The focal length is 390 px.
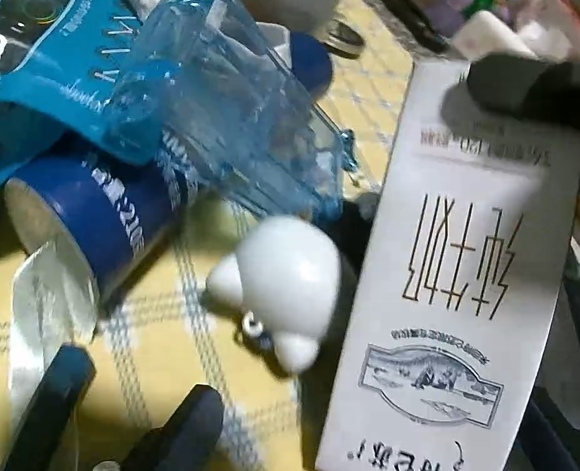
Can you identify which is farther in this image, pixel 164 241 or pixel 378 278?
pixel 164 241

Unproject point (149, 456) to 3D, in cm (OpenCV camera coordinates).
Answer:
(-3.5, 4.8, 7.4)

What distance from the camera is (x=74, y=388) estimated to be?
9.1cm

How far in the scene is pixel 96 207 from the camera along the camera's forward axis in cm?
9.4

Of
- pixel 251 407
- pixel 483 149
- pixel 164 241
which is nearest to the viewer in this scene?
pixel 483 149

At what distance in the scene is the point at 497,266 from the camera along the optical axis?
0.08 metres

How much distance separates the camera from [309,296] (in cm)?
10.9

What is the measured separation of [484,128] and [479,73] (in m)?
0.02

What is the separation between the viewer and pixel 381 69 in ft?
1.06

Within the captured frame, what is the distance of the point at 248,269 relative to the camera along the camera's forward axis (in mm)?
114

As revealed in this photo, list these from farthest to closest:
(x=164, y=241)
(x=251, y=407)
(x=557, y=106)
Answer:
(x=164, y=241) > (x=251, y=407) > (x=557, y=106)

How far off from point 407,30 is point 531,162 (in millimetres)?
462

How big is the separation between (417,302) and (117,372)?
0.09m

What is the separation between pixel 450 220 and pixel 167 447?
8.8 centimetres

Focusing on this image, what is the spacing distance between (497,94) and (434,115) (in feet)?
0.07

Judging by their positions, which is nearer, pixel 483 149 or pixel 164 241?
pixel 483 149

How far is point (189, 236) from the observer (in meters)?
0.15

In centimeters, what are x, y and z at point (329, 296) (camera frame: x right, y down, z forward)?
(1.1, 1.8, 11.1)

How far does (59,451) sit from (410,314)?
0.363 feet

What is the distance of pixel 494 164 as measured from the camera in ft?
0.28

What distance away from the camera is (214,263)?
14.7 cm

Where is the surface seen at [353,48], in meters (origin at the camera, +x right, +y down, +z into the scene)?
(0.048, -0.167, 0.312)
